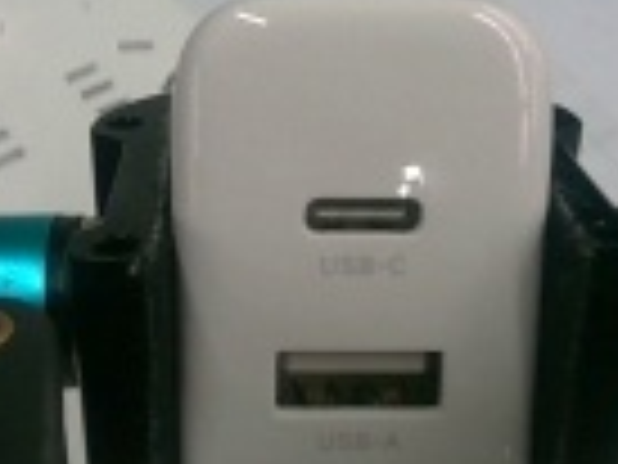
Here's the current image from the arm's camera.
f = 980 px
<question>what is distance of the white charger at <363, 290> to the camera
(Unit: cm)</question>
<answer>around 9 centimeters</answer>
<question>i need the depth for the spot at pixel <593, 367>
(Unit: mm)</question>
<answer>around 90 millimeters</answer>
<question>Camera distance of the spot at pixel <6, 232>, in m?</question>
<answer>around 0.09 meters</answer>
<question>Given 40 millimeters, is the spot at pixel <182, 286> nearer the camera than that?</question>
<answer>no</answer>
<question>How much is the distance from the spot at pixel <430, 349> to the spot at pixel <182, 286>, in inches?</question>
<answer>around 1 inch</answer>
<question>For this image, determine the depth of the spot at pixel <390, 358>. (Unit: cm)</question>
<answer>around 10 centimeters</answer>
